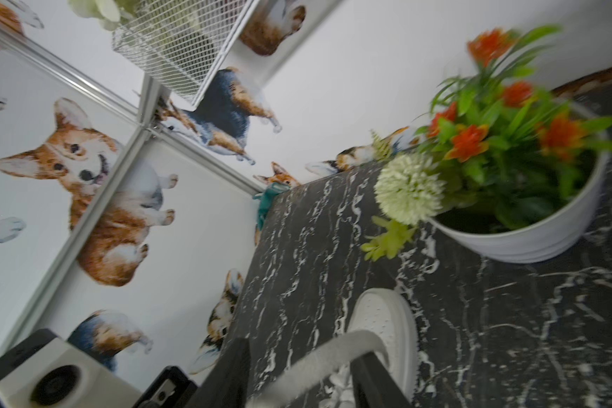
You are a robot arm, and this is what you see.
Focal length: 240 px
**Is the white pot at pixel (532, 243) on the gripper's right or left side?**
right

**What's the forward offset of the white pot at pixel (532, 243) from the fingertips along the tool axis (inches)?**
approx. 4 inches

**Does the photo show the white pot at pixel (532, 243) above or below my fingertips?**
above

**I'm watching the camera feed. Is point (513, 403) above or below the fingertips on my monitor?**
below

